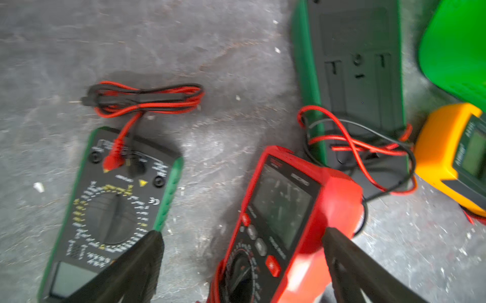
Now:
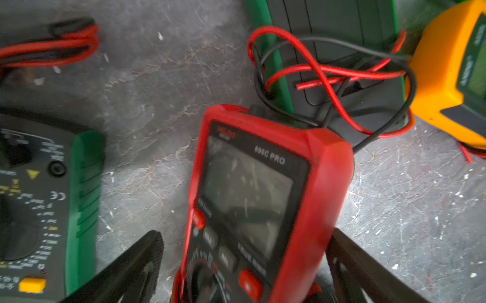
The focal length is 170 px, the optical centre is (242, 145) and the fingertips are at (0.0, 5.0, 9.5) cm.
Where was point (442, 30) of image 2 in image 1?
[443, 121]
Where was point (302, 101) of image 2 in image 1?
[334, 158]
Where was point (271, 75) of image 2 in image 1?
[314, 136]
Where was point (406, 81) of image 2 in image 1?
[409, 160]
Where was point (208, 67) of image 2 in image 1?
[267, 121]
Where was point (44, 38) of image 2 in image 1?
[176, 99]
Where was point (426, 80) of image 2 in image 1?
[429, 156]
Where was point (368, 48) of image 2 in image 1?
[383, 135]
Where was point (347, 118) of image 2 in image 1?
[367, 175]
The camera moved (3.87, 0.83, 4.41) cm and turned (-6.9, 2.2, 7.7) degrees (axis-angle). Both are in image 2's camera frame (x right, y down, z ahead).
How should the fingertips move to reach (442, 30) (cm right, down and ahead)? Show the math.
Same point in image 1: (443, 121)
Lens distortion: small, but non-square pixels can throw off triangulation
Estimated depth ~ 11.3 cm
Right of the camera ~ 13.4 cm
Down from the camera ~ -7.1 cm
Offset = (right, down, depth) - fingertips = (13.4, -7.1, 11.3) - (0.0, 5.0, 9.5) = (13.4, -12.1, 1.8) cm
Between the fingers? no
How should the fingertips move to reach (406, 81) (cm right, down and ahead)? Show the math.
Same point in image 1: (409, 160)
Lens distortion: small, but non-square pixels can throw off triangulation
Estimated depth ~ 11.8 cm
Right of the camera ~ 11.4 cm
Down from the camera ~ -4.1 cm
Offset = (right, down, depth) - fingertips = (11.4, -4.1, 11.8) - (0.0, 5.0, 9.5) = (11.4, -9.1, 2.3) cm
Between the fingers? no
